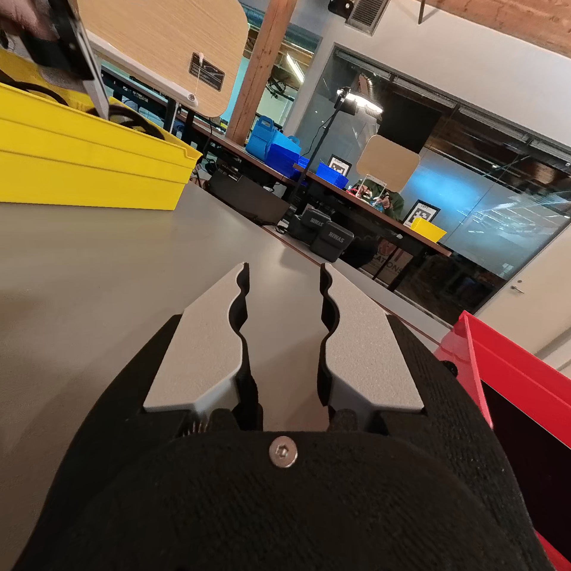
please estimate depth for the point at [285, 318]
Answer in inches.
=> Approx. 11.7 in
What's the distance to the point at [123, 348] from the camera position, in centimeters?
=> Approx. 16.7 cm
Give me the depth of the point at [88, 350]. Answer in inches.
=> Approx. 6.1 in
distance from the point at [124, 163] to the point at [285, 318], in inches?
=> Approx. 10.6 in
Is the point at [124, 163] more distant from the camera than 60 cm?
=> Nope
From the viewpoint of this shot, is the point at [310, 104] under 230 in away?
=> Yep
